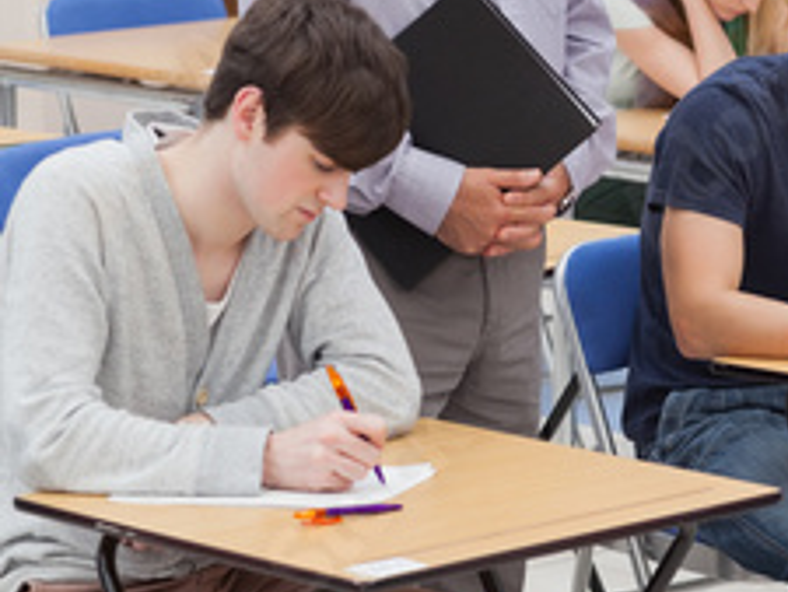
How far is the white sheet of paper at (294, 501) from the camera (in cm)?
397.1
